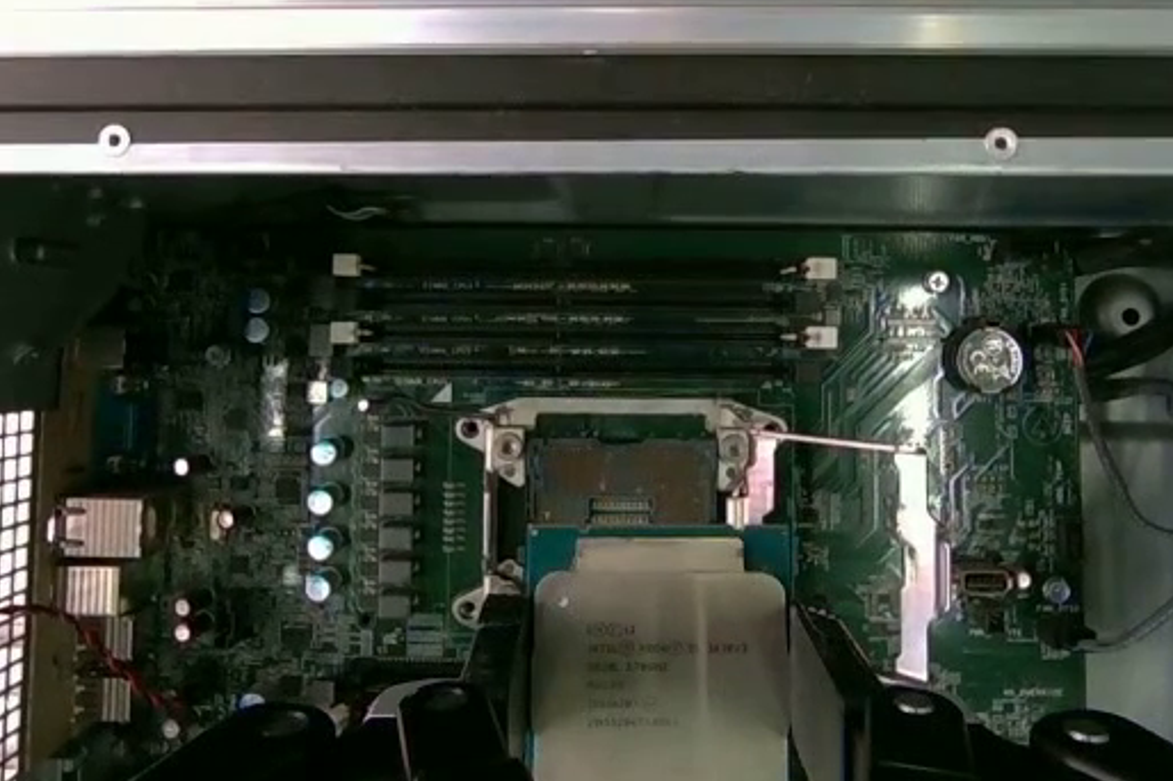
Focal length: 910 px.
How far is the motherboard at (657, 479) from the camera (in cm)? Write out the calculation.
Physical span ≈ 30.2 cm
Edge pixels: (87, 485), (1077, 475)
Apparent span = √((1077 − 87)² + (485 − 475)²) = 990 px
Depth = focal length × physical span / apparent span = 910 × 30.2 / 990 = 27.8 cm
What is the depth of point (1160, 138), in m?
0.135
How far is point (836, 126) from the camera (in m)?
0.137
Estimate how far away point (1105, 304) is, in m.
0.297
